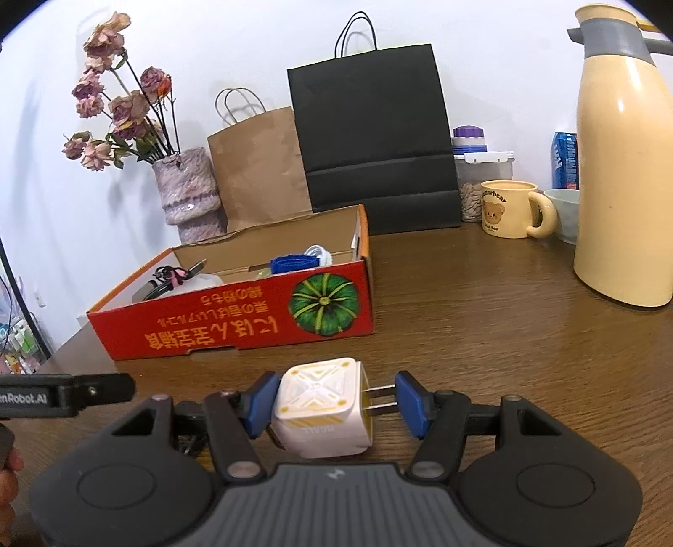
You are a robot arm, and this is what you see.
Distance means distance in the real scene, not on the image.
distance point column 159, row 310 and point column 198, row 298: 0.052 m
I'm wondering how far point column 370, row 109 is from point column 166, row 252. 0.410 m
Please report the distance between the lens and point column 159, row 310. 0.269 m
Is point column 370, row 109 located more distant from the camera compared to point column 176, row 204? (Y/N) N
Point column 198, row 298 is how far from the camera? 0.260 m
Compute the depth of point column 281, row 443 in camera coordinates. 0.122 m
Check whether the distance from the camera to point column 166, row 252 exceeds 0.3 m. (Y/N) Y
